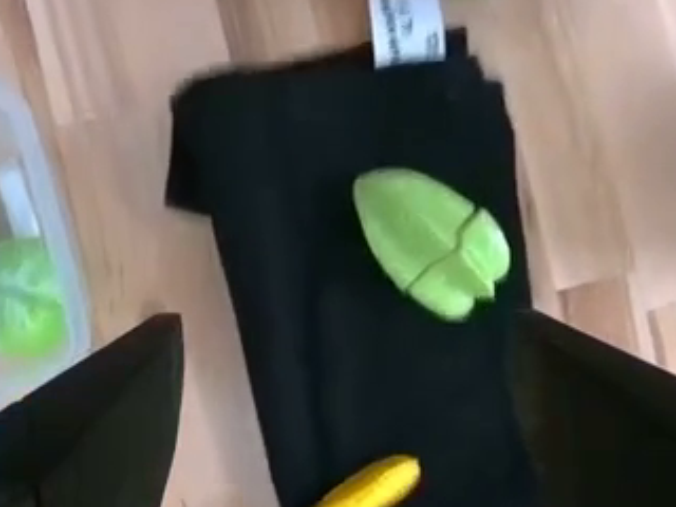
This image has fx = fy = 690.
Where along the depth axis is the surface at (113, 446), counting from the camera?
7 cm from the camera.
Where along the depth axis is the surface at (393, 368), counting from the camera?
33 cm from the camera.
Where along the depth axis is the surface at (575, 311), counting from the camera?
35 cm from the camera.
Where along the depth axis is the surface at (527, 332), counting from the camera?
10 cm from the camera.
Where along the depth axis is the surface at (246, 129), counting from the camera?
30 cm from the camera.
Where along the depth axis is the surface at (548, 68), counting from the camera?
35 cm from the camera.
